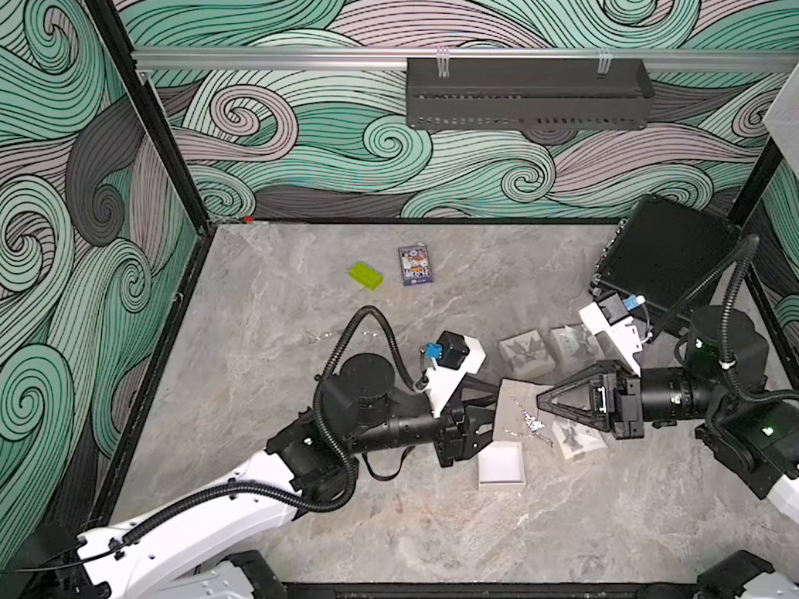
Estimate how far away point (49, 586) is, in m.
0.456
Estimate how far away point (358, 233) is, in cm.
122.1
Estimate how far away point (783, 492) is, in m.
0.503
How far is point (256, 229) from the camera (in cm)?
122.7
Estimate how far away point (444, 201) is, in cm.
122.4
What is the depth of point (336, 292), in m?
1.119
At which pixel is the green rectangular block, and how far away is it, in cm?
(362, 272), 112.0 cm
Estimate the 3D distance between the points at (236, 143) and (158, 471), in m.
0.622
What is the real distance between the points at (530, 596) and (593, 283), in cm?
54.0
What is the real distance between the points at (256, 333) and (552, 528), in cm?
61.7
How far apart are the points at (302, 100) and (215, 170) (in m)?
0.267
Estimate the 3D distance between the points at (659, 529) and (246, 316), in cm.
79.4
